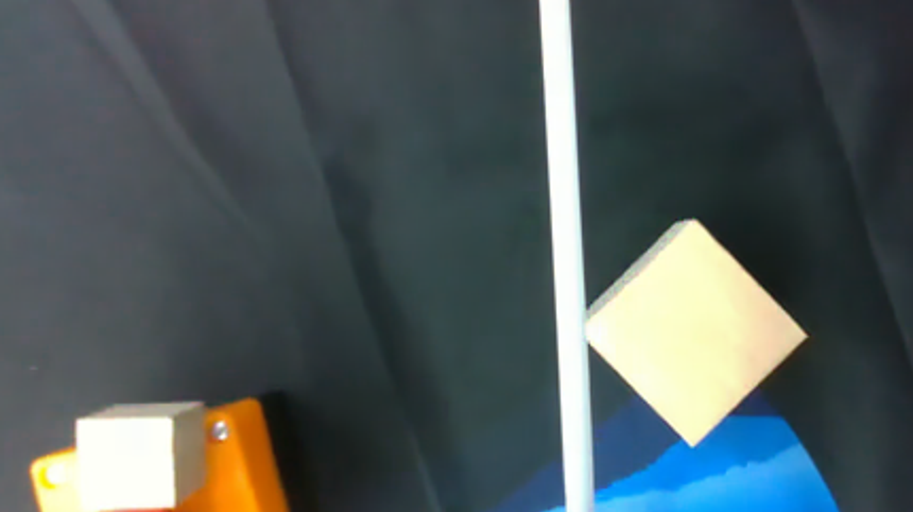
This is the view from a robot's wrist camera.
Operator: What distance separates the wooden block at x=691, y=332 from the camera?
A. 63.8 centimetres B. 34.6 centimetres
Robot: B
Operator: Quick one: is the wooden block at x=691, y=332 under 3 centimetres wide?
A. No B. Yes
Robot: A
